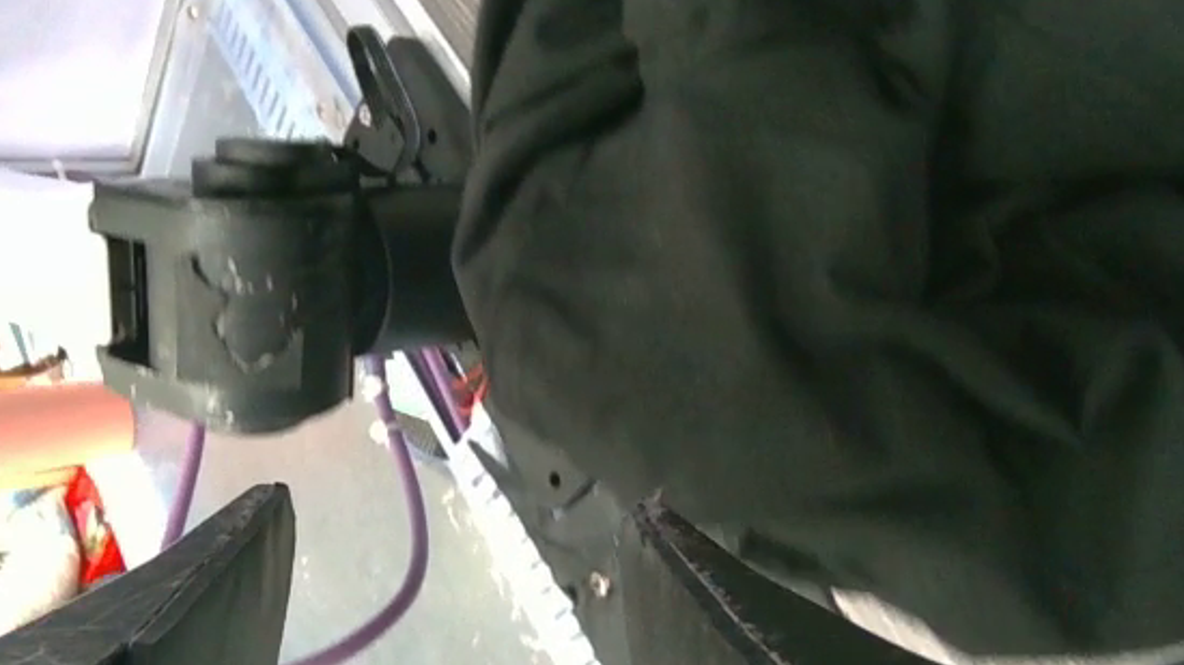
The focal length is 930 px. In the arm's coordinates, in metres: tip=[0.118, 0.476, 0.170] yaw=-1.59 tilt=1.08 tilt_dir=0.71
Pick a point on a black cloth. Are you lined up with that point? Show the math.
Black cloth: at (922, 261)
Spot straight below the gripper: (917, 407)
Error right in the picture ≈ 0.032 m
Error up in the picture ≈ 0.039 m
Picture right, in the arm's axes = (cos(yaw), sin(yaw)) = (cos(-1.59), sin(-1.59)) = (-0.019, -1.000)
Picture up, in the arm's axes = (-sin(yaw), cos(yaw)) = (1.000, -0.019)
Move = error right × picture right + error up × picture up = 0.032 × (-0.019, -1.000) + 0.039 × (1.000, -0.019) = (0.038, -0.033) m
Target = tip + move = (0.118, 0.476) + (0.038, -0.033) = (0.156, 0.443) m
Length of the move = √(0.038² + (-0.033)²) = 0.050 m
Lined up (within 0.02 m)? 0.050 ≥ 0.02, so no
